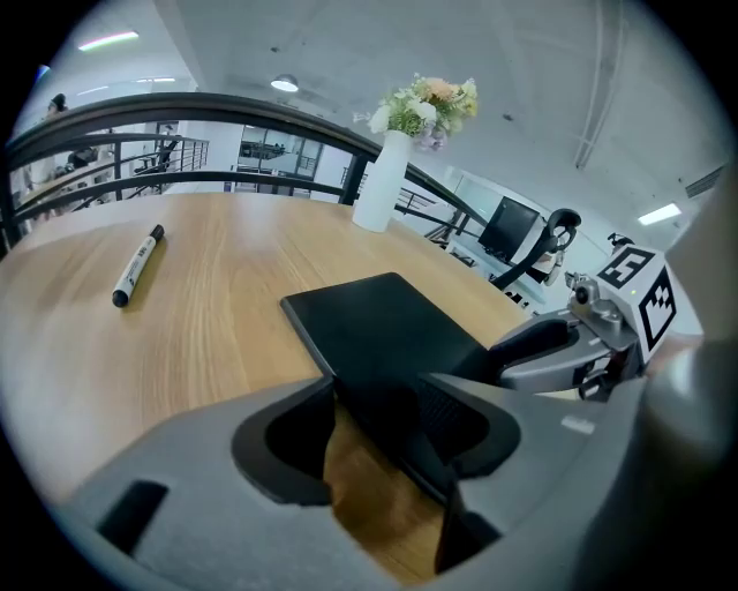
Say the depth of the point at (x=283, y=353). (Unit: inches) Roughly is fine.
4 inches
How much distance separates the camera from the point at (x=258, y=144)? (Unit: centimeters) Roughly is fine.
376 centimeters
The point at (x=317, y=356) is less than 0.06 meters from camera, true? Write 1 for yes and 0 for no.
0
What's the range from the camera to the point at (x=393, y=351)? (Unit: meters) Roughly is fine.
0.12 meters
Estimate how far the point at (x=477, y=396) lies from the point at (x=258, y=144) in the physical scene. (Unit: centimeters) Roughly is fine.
683 centimeters
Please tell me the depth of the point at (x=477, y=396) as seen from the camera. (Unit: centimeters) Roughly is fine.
6 centimeters
